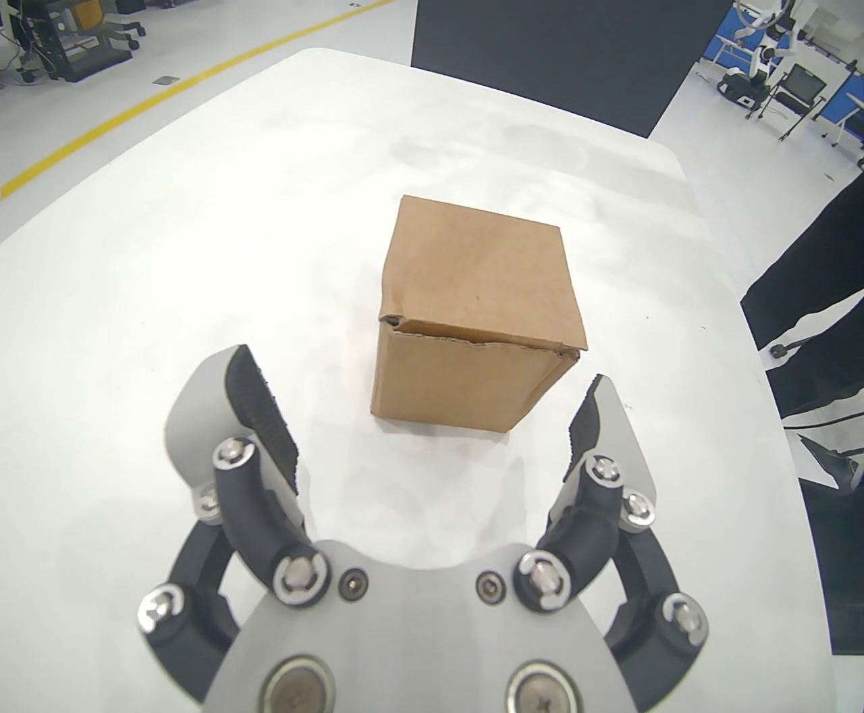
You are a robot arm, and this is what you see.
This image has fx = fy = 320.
Measured across, the carton comes to 3.0 inches.
The span of the carton along its longest direction is 4.3 inches.
